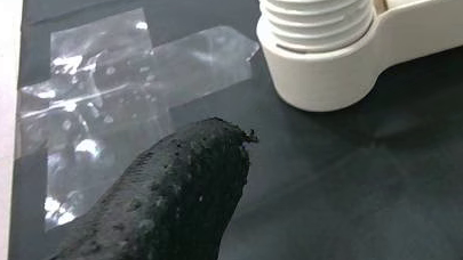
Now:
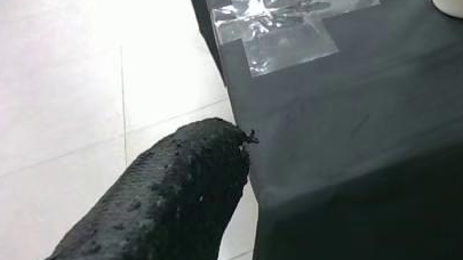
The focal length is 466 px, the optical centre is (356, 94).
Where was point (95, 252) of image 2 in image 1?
on the gripper
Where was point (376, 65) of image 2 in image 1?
hidden
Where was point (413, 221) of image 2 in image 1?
out of view
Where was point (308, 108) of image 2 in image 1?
out of view
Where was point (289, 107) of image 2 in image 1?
out of view
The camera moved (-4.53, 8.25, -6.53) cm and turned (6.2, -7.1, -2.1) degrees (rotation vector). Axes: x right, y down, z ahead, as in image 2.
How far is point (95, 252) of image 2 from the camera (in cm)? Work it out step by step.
Match in image 1: it moves with the camera, so can't triangulate
Depth ≈ 5.7 cm
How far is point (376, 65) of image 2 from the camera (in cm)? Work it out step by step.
Match in image 1: hidden, so can't triangulate
Depth ≈ 28.5 cm
